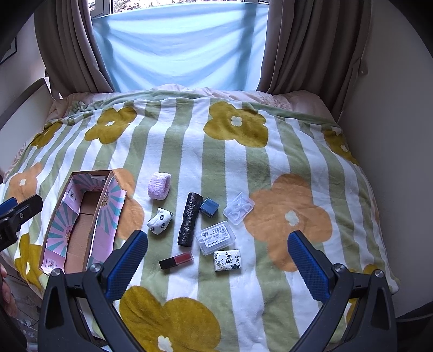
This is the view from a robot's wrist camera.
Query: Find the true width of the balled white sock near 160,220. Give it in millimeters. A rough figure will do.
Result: Probably around 42 millimetres.
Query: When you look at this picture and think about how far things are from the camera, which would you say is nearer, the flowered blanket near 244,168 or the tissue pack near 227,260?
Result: Looks like the tissue pack.
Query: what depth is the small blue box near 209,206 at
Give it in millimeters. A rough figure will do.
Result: Looks like 429 millimetres.
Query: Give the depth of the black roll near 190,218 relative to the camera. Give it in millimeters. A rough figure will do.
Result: The depth is 418 millimetres.
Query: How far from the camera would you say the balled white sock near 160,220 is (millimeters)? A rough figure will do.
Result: Roughly 390 millimetres.
